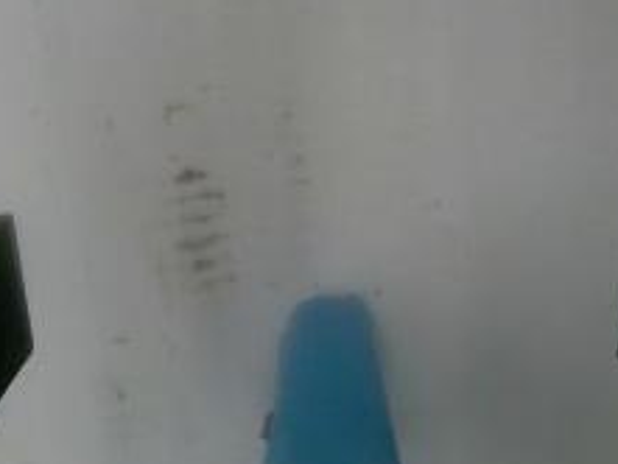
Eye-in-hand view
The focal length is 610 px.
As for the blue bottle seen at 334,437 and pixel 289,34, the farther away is pixel 289,34.
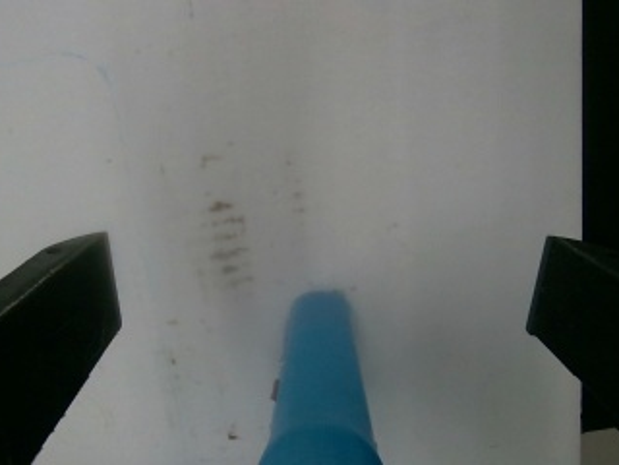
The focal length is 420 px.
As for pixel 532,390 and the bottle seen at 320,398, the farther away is pixel 532,390.
